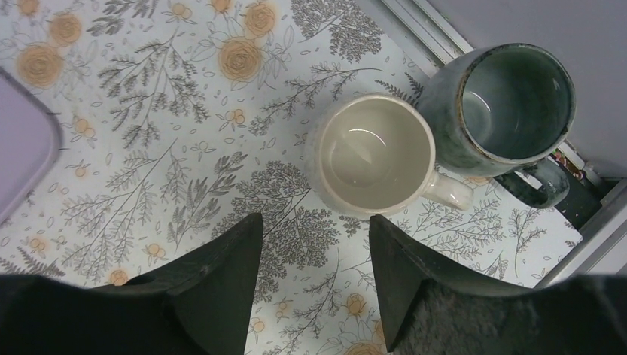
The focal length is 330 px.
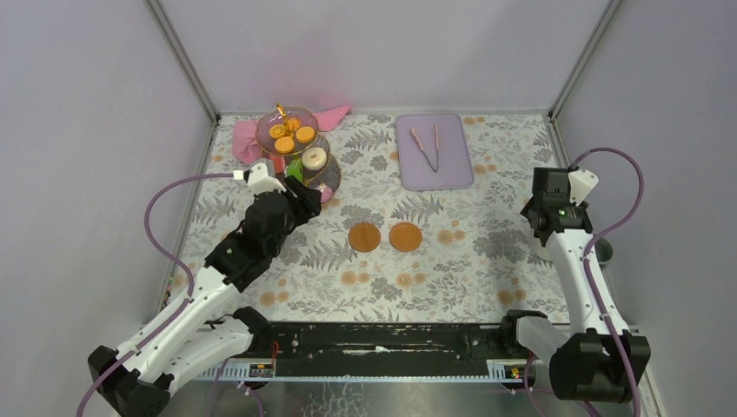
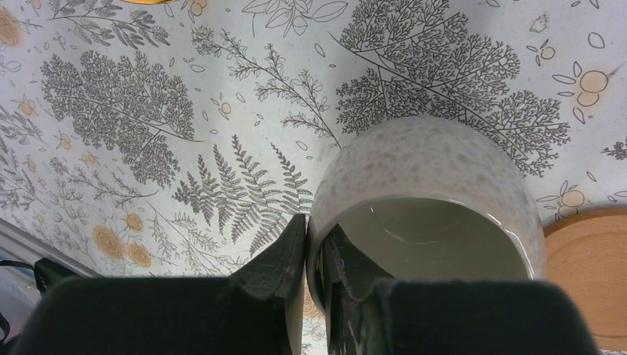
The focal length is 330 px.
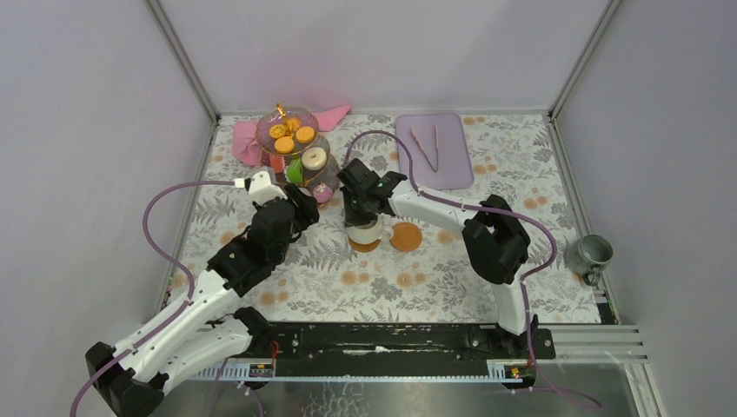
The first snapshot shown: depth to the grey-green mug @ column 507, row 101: 26.8 cm
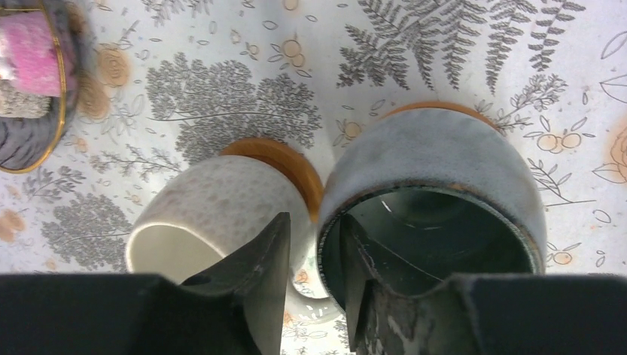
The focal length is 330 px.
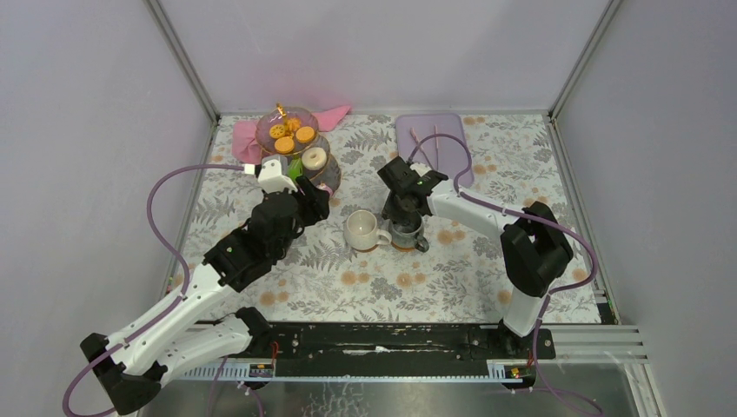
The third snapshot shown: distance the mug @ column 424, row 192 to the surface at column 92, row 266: 39.1 cm
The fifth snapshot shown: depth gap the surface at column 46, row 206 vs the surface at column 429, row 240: 16.3 cm
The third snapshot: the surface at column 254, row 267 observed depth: 8.4 cm
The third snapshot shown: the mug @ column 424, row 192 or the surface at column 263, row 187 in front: the mug @ column 424, row 192
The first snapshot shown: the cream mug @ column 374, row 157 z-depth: 29.2 cm
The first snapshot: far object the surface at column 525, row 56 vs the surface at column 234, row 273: the surface at column 525, row 56
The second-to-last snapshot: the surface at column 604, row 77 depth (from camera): 15.0 cm
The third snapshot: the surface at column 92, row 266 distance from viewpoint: 35.7 cm
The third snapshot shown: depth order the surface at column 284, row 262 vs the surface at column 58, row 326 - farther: the surface at column 284, row 262
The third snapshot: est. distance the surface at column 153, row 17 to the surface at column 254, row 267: 20.4 cm
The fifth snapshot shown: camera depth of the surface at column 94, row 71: 24.5 cm
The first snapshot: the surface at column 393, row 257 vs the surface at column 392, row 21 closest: the surface at column 393, row 257
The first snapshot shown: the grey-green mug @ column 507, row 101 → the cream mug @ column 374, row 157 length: 11.9 cm
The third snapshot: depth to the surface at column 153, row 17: 21.5 cm
